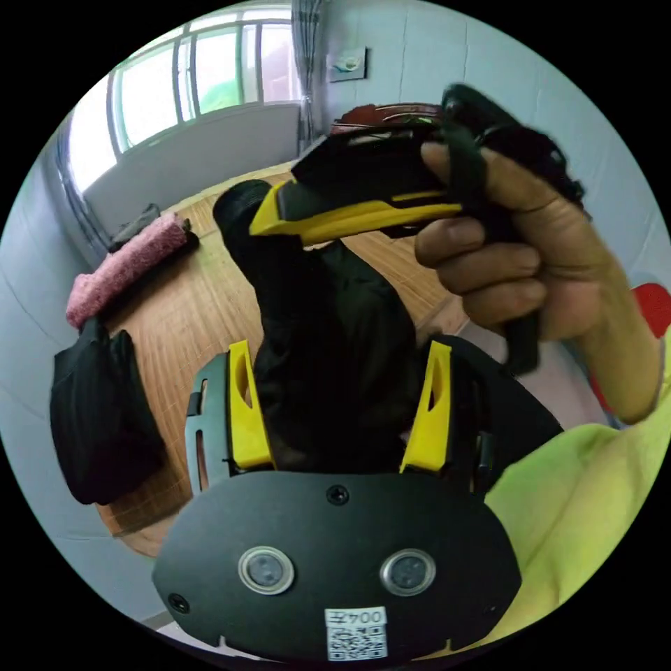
nearest to cam (point (176, 249)|point (184, 395)): point (184, 395)
range point (184, 395) to point (377, 252) (cm): 63
point (432, 272) distance to camera (cm): 52
point (200, 324) camera depth (cm): 42
point (249, 297) depth (cm): 46
